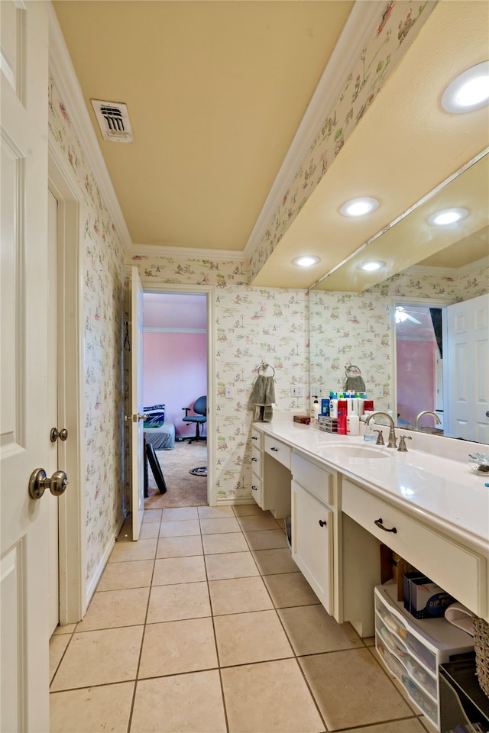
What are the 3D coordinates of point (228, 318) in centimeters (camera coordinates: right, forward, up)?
(-15, 326, 46)

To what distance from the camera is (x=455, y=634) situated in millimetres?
1155

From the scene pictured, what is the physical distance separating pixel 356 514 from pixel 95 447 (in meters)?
1.49

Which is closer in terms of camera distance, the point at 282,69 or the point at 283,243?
the point at 282,69

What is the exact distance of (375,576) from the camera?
1538 mm

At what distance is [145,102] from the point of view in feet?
5.15

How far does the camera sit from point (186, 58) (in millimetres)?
1356

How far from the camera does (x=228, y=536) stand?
8.55 feet

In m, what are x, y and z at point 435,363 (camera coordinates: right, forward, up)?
(0.97, 1.76, 0.02)

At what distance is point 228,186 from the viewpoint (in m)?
2.24

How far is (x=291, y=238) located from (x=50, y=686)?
7.99 feet

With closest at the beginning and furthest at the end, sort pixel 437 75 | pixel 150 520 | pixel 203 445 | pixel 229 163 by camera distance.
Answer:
pixel 437 75 → pixel 229 163 → pixel 150 520 → pixel 203 445

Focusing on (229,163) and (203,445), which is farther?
(203,445)

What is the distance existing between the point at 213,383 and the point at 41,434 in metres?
2.42

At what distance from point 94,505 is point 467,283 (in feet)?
7.34

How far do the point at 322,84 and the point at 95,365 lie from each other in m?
1.78

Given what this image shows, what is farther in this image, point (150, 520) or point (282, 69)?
point (150, 520)

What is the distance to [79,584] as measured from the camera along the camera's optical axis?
169 centimetres

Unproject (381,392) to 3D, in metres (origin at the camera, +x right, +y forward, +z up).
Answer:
(0.89, 2.25, -0.17)

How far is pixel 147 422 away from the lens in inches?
255

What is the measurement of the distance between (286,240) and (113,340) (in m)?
1.46

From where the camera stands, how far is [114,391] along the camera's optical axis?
2.69m

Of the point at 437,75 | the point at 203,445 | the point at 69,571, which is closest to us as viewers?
the point at 437,75
